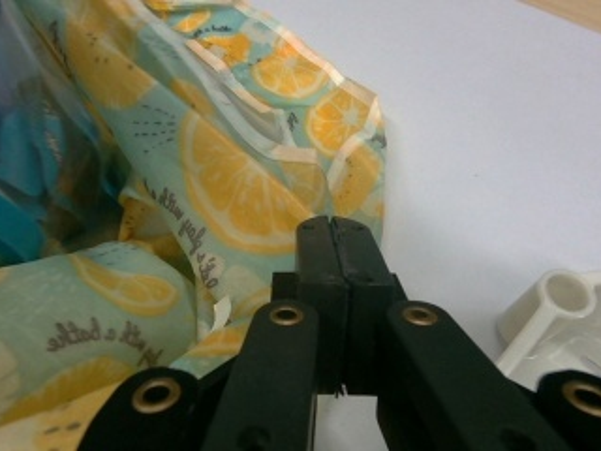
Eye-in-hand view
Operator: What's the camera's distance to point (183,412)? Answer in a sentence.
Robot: The camera sees point (183,412) at a depth of 5.4 cm.
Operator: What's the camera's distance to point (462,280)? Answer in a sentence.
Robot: The camera sees point (462,280) at a depth of 17.2 cm.
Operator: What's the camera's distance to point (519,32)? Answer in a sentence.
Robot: The camera sees point (519,32) at a depth of 26.0 cm.
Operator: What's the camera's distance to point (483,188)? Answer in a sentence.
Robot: The camera sees point (483,188) at a depth of 19.6 cm.
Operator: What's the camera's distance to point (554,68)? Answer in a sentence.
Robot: The camera sees point (554,68) at a depth of 24.1 cm.
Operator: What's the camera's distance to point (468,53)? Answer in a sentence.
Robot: The camera sees point (468,53) at a depth of 25.0 cm.
